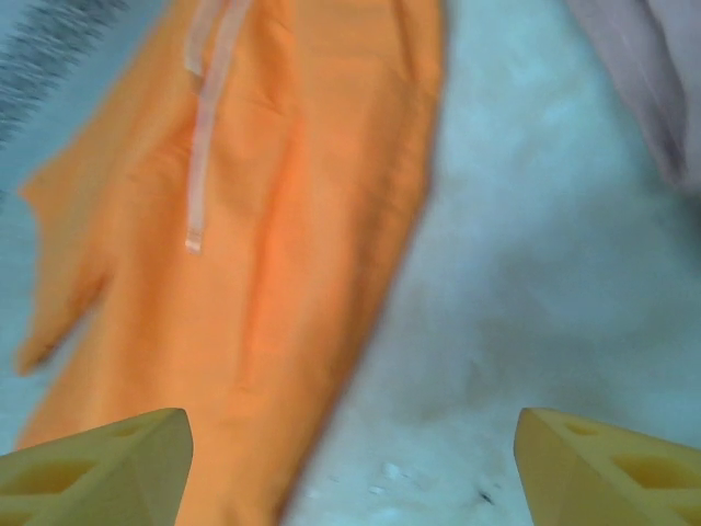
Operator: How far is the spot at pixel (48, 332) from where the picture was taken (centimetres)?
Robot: Looks like 42.4 cm.
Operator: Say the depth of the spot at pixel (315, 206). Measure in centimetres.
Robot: 22.7 cm, roughly.
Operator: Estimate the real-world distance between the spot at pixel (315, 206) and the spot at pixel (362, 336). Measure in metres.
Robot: About 0.072 m, straight-line.
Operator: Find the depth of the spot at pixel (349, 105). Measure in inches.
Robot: 9.2 in or so.
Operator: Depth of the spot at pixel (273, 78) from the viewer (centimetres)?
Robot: Roughly 31.4 cm from the viewpoint.
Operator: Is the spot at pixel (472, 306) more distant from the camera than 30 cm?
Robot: no
